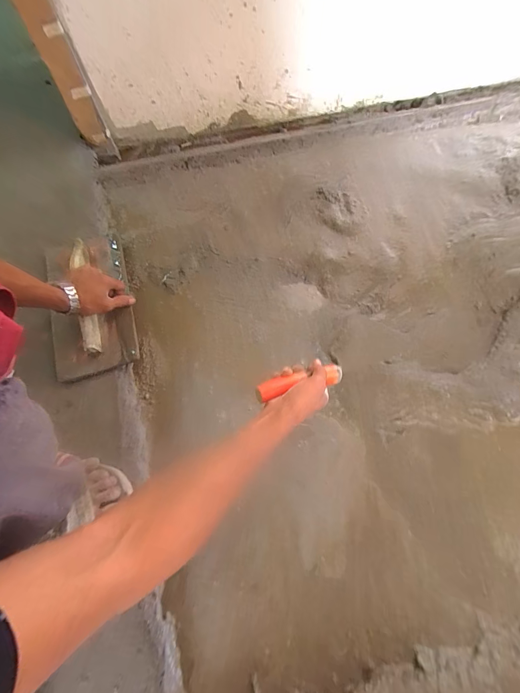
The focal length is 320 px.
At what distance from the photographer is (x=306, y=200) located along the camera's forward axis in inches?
31.12

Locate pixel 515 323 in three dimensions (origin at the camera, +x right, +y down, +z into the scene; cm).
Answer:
(52.7, -4.7, 65.4)

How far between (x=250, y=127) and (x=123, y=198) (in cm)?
47.4

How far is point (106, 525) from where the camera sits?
0.854 ft

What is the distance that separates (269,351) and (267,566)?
0.358 meters

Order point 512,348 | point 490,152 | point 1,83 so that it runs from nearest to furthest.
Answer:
point 512,348
point 490,152
point 1,83

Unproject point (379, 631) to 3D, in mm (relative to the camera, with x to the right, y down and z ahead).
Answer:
(164, 391, 434)

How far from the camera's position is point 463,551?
48.0 cm

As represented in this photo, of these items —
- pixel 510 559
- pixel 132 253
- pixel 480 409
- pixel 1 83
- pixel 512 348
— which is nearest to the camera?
pixel 510 559

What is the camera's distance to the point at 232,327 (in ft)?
2.185

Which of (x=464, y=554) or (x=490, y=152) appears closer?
(x=464, y=554)

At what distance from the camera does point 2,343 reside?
24.1 cm

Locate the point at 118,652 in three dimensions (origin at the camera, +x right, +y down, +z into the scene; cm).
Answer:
(-18.5, 39.9, 41.4)

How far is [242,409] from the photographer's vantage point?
589 millimetres

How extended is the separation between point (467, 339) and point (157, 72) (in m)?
1.059

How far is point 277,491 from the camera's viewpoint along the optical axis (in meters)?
0.518

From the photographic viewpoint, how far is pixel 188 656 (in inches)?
17.20

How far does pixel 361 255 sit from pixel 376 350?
24.9cm

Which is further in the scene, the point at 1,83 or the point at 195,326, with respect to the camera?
the point at 1,83

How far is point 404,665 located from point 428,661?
1.21 inches

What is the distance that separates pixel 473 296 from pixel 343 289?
0.935 feet

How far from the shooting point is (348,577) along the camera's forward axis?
46.6cm

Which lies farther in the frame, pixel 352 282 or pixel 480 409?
pixel 352 282
